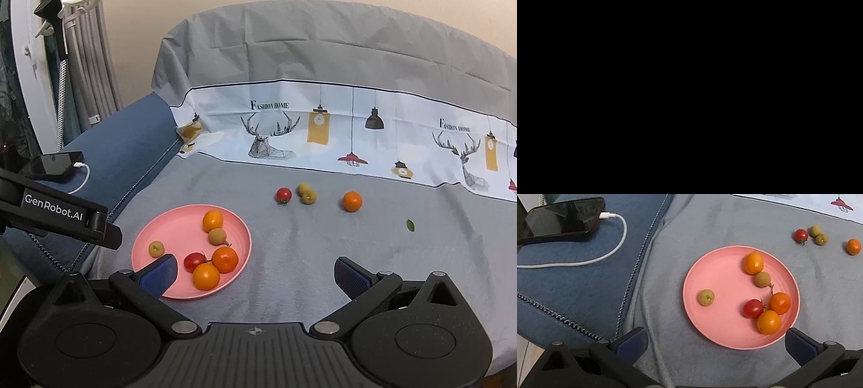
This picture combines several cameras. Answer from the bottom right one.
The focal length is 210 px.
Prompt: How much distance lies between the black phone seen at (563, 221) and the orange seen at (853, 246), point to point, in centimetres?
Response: 56.1 cm.

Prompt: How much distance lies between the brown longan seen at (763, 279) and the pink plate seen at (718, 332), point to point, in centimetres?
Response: 12.1 cm.

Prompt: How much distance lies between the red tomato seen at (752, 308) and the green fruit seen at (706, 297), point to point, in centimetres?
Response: 7.7 cm.

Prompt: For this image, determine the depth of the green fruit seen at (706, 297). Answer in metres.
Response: 0.339 m.

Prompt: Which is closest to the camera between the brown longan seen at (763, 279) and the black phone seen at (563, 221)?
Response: The black phone.

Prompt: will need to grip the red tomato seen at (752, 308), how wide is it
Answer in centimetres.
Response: 3.5 cm.

